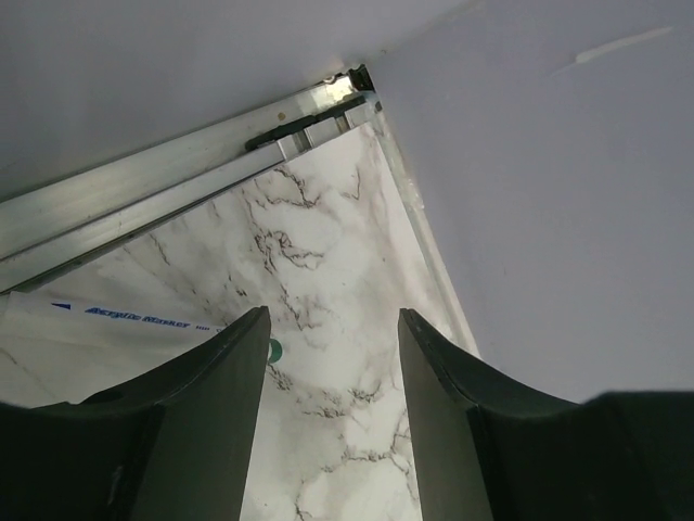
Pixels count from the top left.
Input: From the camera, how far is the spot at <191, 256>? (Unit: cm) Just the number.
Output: 15.5
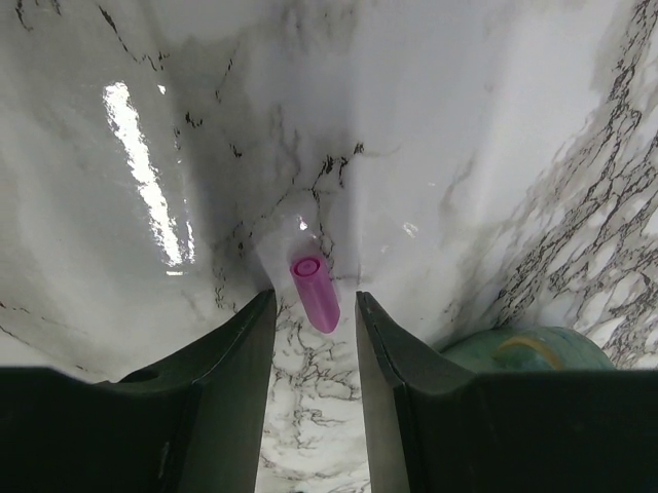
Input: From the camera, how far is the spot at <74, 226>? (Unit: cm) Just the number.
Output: 11.5
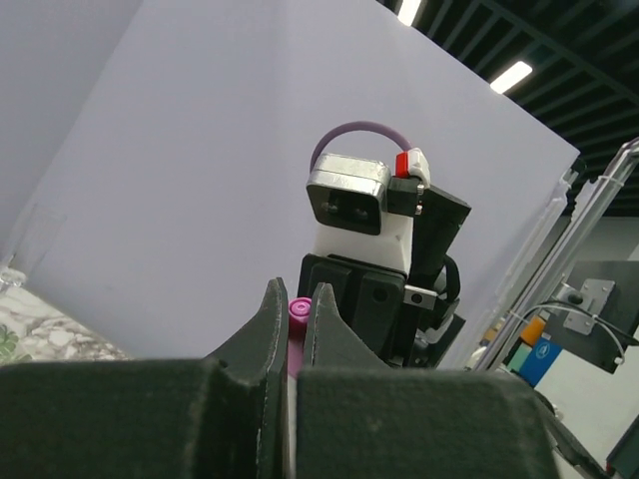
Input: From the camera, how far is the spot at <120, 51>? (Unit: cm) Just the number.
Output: 85.1
